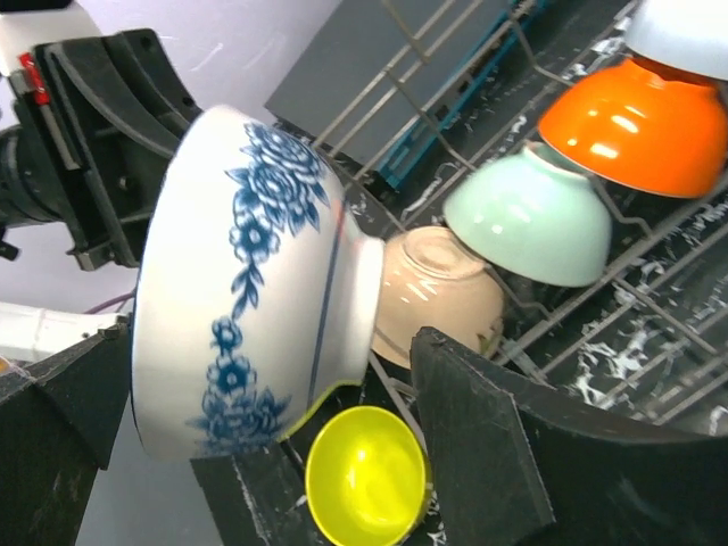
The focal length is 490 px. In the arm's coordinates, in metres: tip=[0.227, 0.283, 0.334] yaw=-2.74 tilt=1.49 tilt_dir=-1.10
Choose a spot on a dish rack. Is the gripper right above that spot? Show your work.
Dish rack: pixel (661, 355)
Going straight down, the gripper lands at: (269, 336)
Gap right in the image ≈ 0.090 m
Gap up in the image ≈ 0.077 m (measured parallel to the ground, though from here the point appears below the landing spot)
Image right, in the arm's axes = (cos(yaw), sin(yaw)) = (cos(-2.74), sin(-2.74)) = (-0.920, -0.391)
Image up, in the arm's axes = (-sin(yaw), cos(yaw)) = (0.391, -0.920)
Move = gap right × image right + gap up × image up = 0.090 × (-0.920, -0.391) + 0.077 × (0.391, -0.920) = (-0.053, -0.106) m
Target = tip + move = (0.227, 0.283) + (-0.053, -0.106) = (0.174, 0.177) m
Distance to move = √((-0.053)² + (-0.106)²) = 0.119 m
Lined up (within 0.02 m)? 0.119 ≥ 0.02, so no
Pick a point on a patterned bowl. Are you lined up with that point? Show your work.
Patterned bowl: pixel (259, 284)
Going straight down, the gripper lands at: (269, 336)
Gap right in the image ≈ 0.019 m (measured parallel to the ground, though from here the point appears left of the landing spot)
Gap up in the image ≈ -0.003 m
Image right, in the arm's axes = (cos(yaw), sin(yaw)) = (cos(-2.74), sin(-2.74)) = (-0.920, -0.391)
Image up, in the arm's axes = (-sin(yaw), cos(yaw)) = (0.391, -0.920)
Move = gap right × image right + gap up × image up = 0.019 × (-0.920, -0.391) + (-0.003) × (0.391, -0.920) = (-0.019, -0.005) m
Target = tip + move = (0.227, 0.283) + (-0.019, -0.005) = (0.208, 0.278) m
Distance to move = √((-0.019)² + (-0.005)²) = 0.01965 m
Lined up (within 0.02 m)? 0.01965 < 0.02, so yes
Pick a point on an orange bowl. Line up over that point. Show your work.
Orange bowl: pixel (637, 124)
Going straight down, the gripper lands at: (269, 336)
Gap right in the image ≈ 0.131 m
Gap up in the image ≈ 0.175 m
Image right, in the arm's axes = (cos(yaw), sin(yaw)) = (cos(-2.74), sin(-2.74)) = (-0.920, -0.391)
Image up, in the arm's axes = (-sin(yaw), cos(yaw)) = (0.391, -0.920)
Move = gap right × image right + gap up × image up = 0.131 × (-0.920, -0.391) + 0.175 × (0.391, -0.920) = (-0.052, -0.212) m
Target = tip + move = (0.227, 0.283) + (-0.052, -0.212) = (0.175, 0.071) m
Distance to move = √((-0.052)² + (-0.212)²) = 0.218 m
Lined up already (within 0.02 m)? 0.218 ≥ 0.02, so no
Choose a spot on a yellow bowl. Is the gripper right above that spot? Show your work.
Yellow bowl: pixel (366, 469)
Going straight down, the gripper lands at: (269, 336)
Gap right in the image ≈ -0.154 m (measured parallel to the ground, though from here the point appears right of the landing spot)
Gap up in the image ≈ 0.036 m (measured parallel to the ground, though from here the point appears below the landing spot)
Image right, in the arm's axes = (cos(yaw), sin(yaw)) = (cos(-2.74), sin(-2.74)) = (-0.920, -0.391)
Image up, in the arm's axes = (-sin(yaw), cos(yaw)) = (0.391, -0.920)
Move = gap right × image right + gap up × image up = -0.154 × (-0.920, -0.391) + 0.036 × (0.391, -0.920) = (0.156, 0.027) m
Target = tip + move = (0.227, 0.283) + (0.156, 0.027) = (0.383, 0.310) m
Distance to move = √(0.156² + 0.027²) = 0.158 m
Lined up (within 0.02 m)? 0.158 ≥ 0.02, so no
